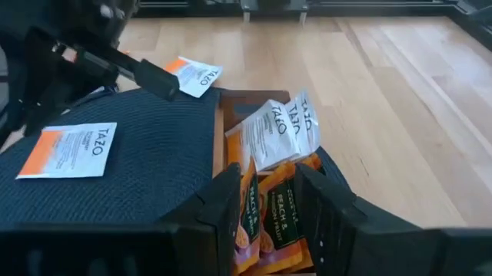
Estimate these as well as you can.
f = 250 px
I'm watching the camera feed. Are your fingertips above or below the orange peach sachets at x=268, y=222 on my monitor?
Above.
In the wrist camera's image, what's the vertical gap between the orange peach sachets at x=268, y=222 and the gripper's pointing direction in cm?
Down 6.2 cm.
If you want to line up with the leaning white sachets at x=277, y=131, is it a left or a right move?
Right.
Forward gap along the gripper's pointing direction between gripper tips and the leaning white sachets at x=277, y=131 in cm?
11.8 cm.
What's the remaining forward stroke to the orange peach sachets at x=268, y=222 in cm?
4.8 cm.
